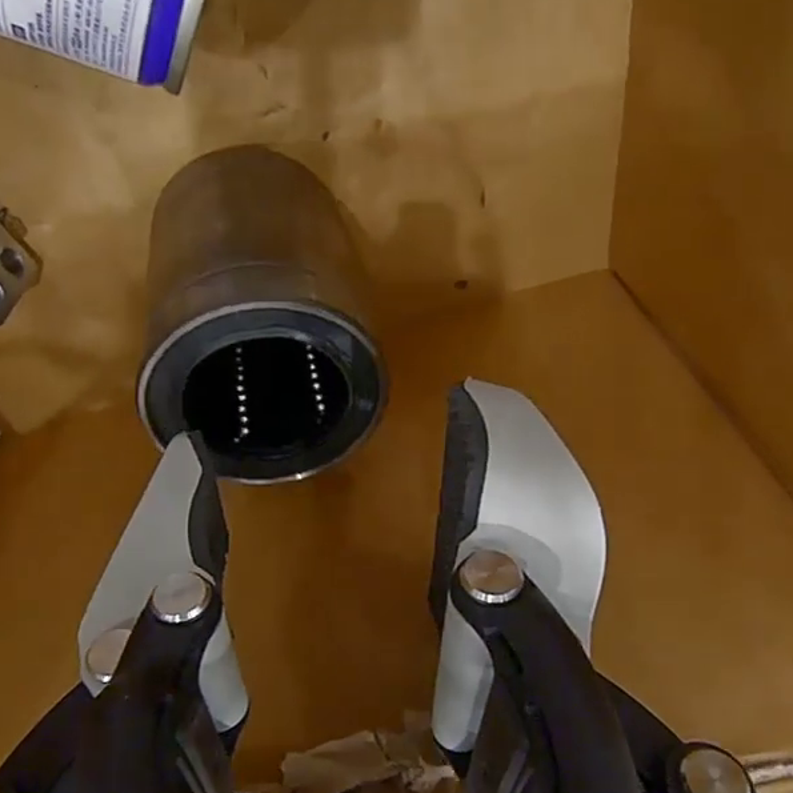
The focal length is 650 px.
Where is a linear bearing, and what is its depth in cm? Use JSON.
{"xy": [256, 308], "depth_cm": 12.7}
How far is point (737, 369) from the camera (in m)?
0.16
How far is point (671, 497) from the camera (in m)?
0.15
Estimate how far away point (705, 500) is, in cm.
15.2
